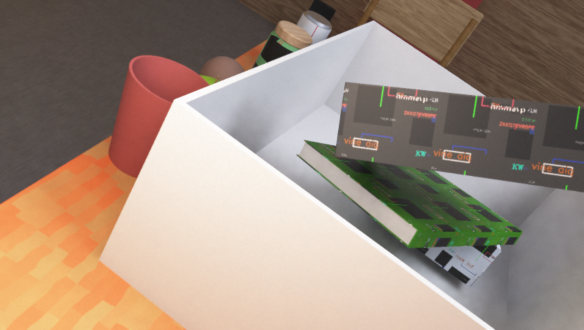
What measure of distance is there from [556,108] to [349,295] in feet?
0.70

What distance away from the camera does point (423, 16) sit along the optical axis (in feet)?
7.53

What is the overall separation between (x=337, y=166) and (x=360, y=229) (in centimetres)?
19.0

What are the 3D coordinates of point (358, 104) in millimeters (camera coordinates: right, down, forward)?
(56, -51, 474)

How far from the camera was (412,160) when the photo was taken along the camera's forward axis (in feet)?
1.51

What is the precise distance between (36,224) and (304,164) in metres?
0.39

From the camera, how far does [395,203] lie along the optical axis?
0.53m

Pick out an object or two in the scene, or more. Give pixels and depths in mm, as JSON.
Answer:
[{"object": "box", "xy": [464, 135], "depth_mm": 448}, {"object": "cup", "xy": [147, 107], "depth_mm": 530}, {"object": "book", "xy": [411, 201], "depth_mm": 561}]

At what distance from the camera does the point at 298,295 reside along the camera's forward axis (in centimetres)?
41.3

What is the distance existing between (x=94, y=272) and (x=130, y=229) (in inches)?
2.00

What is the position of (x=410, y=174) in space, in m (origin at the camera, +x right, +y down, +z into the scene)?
(0.141, 0.011, 0.669)

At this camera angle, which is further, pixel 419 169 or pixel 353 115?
pixel 419 169

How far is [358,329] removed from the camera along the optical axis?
40.3cm

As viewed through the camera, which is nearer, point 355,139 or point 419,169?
point 355,139

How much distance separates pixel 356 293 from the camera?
394mm

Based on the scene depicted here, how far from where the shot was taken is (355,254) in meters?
0.38

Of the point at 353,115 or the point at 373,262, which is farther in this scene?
the point at 353,115

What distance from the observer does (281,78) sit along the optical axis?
0.60 meters
